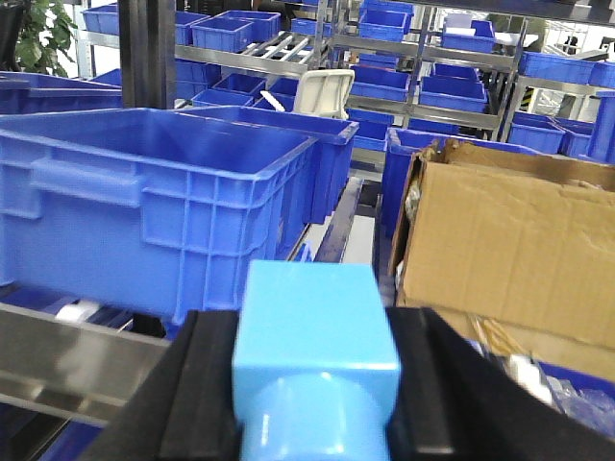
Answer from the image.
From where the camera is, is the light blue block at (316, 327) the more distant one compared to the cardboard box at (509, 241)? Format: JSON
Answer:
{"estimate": false}
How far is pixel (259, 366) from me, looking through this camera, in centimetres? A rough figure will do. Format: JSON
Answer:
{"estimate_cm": 8}
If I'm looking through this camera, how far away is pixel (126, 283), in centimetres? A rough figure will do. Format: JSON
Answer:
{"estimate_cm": 47}
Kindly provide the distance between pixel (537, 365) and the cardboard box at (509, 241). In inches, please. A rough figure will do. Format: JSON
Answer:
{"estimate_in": 6}
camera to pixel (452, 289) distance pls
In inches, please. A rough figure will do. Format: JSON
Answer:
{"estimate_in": 20}
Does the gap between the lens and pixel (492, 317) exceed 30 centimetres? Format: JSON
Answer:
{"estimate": true}
